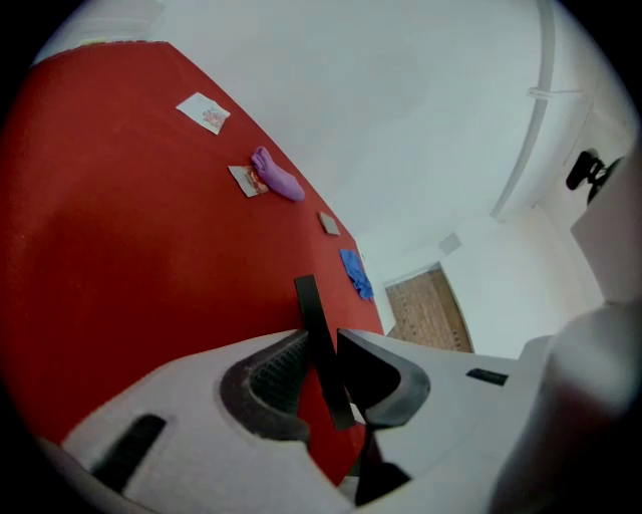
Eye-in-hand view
### How far does the camera sit from the surface at (306, 116) (mm)? No need to be exact.
Roughly 354 mm from the viewpoint.

### What's the distance between the surface at (417, 251) and the surface at (390, 178) (mm)? No need to be exact.
Roughly 1114 mm.

### What's the distance from my viewpoint to the surface at (313, 156) (mm)? No need to be exact.
Roughly 472 mm.

